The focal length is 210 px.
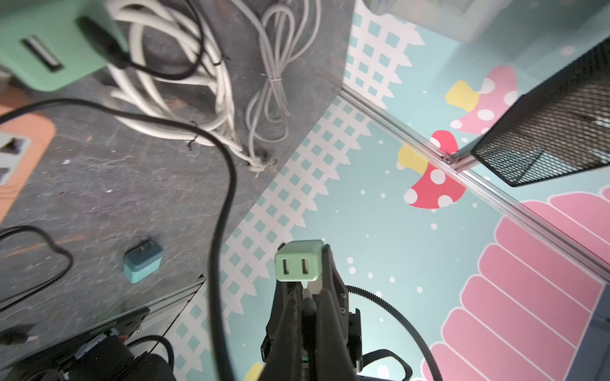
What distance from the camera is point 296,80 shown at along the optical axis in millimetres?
413

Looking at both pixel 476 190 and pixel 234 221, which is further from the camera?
pixel 476 190

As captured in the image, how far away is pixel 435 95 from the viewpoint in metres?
0.544

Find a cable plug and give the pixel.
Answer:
(308,297)

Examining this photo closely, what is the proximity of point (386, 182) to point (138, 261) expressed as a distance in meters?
0.644

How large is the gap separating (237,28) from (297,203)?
511 mm

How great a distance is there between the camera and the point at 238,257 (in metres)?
0.666

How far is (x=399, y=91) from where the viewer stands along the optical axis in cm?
61.2

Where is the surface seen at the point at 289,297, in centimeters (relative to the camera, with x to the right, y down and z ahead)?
(-2.1, 12.1, 24.5)

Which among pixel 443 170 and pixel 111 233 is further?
pixel 443 170

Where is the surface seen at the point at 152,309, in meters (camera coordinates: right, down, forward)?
(-0.344, 0.259, 0.471)

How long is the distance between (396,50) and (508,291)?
70.0 cm

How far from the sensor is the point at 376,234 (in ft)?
2.166

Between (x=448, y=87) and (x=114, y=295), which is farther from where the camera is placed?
(x=448, y=87)

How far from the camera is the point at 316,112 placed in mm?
633

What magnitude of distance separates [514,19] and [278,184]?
2.030 ft

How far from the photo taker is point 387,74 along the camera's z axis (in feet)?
1.941

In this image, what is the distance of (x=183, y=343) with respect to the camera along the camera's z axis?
24.43 inches
